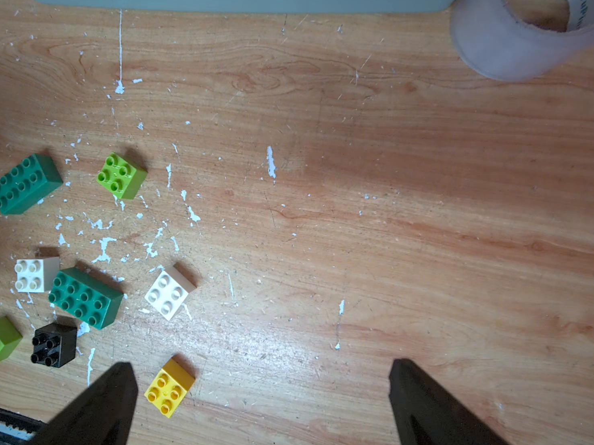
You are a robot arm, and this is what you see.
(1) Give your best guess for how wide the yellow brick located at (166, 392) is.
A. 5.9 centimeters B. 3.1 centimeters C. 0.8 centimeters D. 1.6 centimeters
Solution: B.
